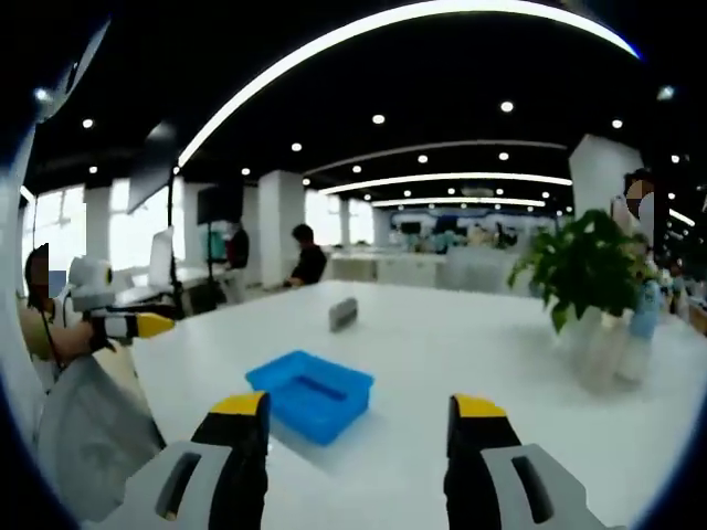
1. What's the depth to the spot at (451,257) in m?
Approximately 1.56 metres.
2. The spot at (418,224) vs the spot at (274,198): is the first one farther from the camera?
Yes.
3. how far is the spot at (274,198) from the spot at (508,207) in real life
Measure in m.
Approximately 4.85 metres.
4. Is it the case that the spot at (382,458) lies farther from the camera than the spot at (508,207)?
No.
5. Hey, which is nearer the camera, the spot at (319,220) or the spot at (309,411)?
The spot at (309,411).
